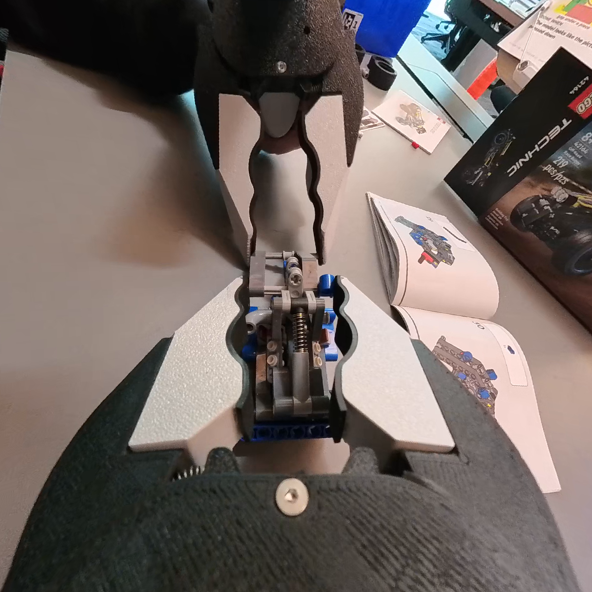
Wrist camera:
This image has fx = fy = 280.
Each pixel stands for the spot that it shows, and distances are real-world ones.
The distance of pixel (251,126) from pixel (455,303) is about 20.9 cm.
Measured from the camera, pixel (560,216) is 28.7 cm away.
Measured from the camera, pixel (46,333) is 13.7 cm away.
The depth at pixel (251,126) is 17.0 cm.
